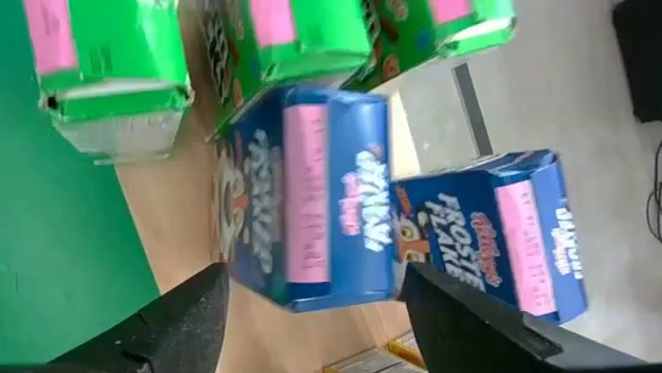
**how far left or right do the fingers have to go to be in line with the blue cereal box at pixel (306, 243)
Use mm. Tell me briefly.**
5 millimeters to the left, approximately.

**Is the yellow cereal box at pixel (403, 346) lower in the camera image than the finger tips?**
Yes.

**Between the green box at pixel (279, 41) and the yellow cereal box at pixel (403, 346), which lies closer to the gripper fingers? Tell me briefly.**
The closer one is the green box.

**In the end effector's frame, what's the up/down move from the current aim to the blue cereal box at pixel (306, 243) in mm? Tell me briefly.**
Moving 5 millimeters up aligns it.

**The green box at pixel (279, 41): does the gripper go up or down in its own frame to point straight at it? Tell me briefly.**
It's up.

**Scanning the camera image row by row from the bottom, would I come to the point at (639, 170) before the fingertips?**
No.

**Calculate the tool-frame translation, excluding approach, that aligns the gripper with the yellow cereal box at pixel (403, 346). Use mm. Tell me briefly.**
Move 66 millimeters to the right and 117 millimeters down.

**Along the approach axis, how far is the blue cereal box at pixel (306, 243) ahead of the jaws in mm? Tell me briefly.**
About 15 millimeters, forward only.

